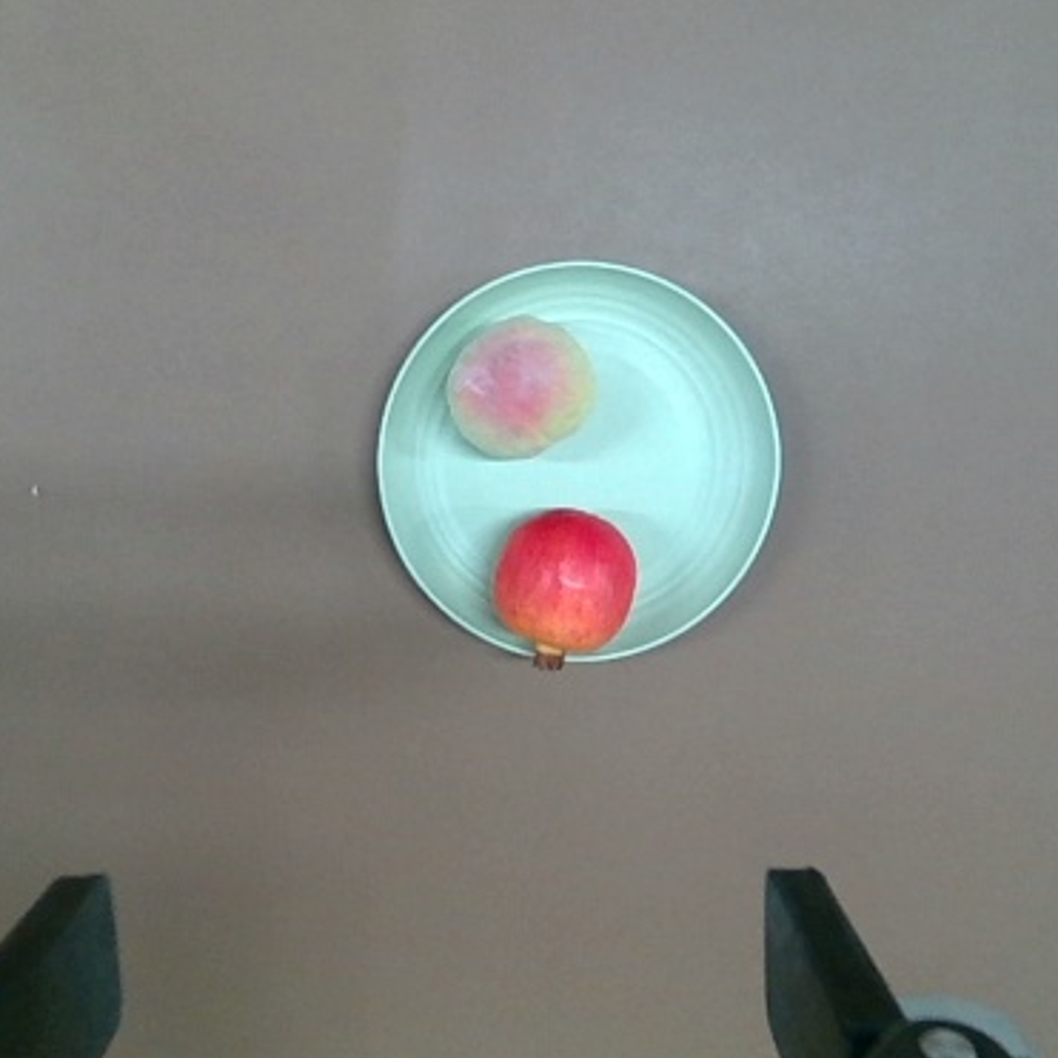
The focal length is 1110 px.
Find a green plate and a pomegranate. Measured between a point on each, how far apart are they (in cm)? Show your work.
Green plate: at (674, 457), depth: about 63.2 cm
Pomegranate: at (568, 568), depth: about 57.5 cm
Difference in the image plane: about 8.7 cm
Depth difference = 63.2 - 57.5 = 5.7 cm
Total distance = sqrt(difference in the image plane^2 + depth difference^2) = sqrt(8.7^2 + 5.7^2) = 10.4 cm
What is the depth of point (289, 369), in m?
0.63
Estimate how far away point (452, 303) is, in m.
0.62
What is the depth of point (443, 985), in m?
0.68
